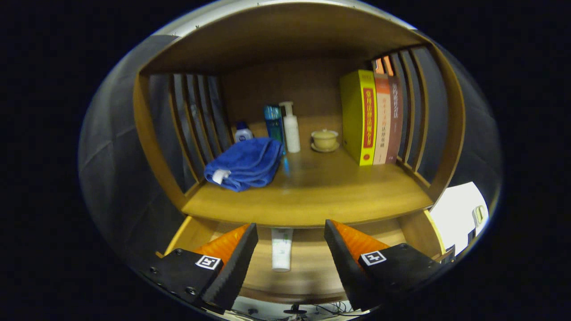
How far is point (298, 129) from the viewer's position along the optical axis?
0.467m

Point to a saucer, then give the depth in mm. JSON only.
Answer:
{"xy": [324, 150], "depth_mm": 450}

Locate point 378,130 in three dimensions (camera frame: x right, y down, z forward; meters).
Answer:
(0.221, -0.101, 0.305)

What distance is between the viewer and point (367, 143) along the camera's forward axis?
0.328 m

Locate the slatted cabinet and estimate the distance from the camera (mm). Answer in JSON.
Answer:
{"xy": [312, 196], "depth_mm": 281}

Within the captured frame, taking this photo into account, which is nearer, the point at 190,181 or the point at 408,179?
the point at 408,179

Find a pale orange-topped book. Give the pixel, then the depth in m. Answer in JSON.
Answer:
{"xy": [382, 118], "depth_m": 0.285}

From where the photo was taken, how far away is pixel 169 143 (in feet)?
2.114

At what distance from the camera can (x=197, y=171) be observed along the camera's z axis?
34.7 centimetres

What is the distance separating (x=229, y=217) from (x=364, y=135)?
0.366 metres

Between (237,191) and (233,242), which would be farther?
(237,191)

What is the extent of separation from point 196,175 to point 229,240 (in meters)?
0.314

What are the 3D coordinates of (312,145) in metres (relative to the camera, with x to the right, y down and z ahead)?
(0.077, -0.083, 0.488)

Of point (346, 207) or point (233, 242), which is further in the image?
point (346, 207)

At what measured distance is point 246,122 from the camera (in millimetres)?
502

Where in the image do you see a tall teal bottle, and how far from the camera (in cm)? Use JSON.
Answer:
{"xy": [273, 122], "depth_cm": 42.6}

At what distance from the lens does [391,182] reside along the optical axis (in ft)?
0.895

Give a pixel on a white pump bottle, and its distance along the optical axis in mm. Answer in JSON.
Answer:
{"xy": [291, 128], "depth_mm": 452}

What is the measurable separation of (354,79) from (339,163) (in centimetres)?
26.5

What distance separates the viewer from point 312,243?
0.286 meters

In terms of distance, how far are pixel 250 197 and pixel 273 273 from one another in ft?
0.663

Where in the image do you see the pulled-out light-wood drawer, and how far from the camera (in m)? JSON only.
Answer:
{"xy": [312, 272], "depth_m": 0.216}

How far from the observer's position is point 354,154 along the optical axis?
0.391 meters
